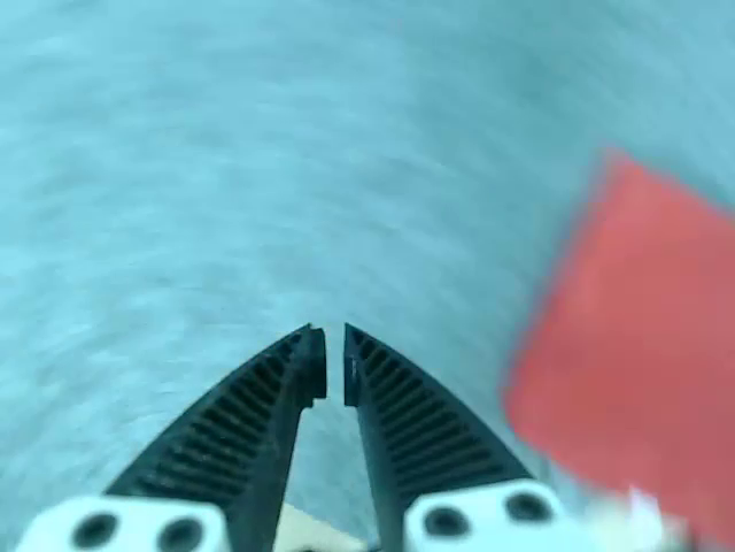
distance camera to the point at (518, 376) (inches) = 10.3
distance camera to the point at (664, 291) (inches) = 10.1
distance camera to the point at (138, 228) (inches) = 10.0
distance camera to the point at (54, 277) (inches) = 10.2
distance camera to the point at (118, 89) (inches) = 9.7
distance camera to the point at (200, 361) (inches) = 10.3
